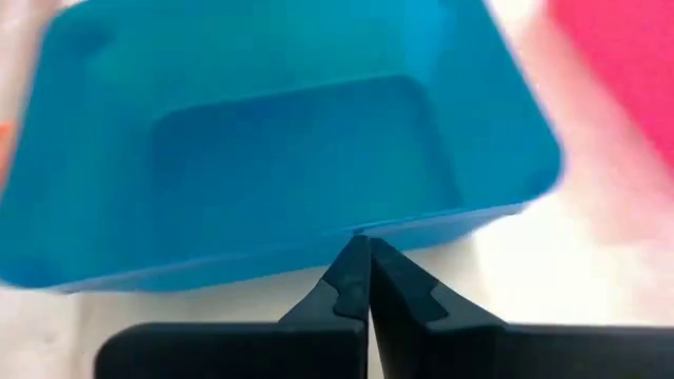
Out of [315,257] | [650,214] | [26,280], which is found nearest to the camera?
[26,280]

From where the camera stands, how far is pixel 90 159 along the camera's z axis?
6.02 inches

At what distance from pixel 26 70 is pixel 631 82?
0.373m

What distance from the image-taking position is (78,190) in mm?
142

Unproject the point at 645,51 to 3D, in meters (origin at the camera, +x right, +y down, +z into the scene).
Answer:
(0.158, -0.072, 0.175)

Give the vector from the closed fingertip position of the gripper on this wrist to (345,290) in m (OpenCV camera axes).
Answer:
(-0.009, 0.001, -0.040)

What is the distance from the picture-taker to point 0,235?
108 mm

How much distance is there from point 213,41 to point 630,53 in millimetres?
225

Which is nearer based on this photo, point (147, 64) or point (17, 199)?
point (17, 199)

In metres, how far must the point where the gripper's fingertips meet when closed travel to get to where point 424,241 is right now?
0.056

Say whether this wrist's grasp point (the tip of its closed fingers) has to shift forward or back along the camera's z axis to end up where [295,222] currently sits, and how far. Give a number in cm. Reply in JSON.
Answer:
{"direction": "forward", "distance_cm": 6.6}

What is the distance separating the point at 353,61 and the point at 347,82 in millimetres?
13

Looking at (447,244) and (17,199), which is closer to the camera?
(17,199)

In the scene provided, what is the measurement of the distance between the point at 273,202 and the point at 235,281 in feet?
0.143

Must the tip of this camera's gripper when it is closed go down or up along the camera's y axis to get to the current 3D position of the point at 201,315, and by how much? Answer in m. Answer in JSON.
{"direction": "down", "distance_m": 0.039}

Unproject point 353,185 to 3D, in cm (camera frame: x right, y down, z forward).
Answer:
(0.8, -0.3, 18.3)

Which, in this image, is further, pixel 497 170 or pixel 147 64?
pixel 147 64

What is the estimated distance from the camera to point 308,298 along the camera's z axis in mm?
66

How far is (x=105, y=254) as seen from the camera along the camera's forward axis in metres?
0.147

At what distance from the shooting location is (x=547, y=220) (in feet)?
0.565

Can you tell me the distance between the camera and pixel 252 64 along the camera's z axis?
19.6 cm

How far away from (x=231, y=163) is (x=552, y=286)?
0.173m

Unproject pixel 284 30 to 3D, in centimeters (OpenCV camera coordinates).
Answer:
(-2.9, -8.7, 18.3)

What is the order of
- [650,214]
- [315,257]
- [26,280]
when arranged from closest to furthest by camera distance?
[26,280] < [315,257] < [650,214]

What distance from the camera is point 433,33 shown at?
18.8cm

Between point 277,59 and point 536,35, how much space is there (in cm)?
17.2

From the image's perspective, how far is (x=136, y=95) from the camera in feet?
0.619
